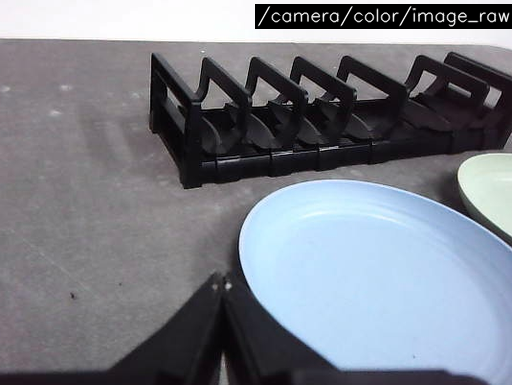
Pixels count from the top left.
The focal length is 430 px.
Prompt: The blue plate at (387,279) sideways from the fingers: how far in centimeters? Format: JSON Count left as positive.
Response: {"left_cm": -11.4}

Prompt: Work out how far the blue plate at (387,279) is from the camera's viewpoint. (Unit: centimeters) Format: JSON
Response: {"result_cm": 29.9}

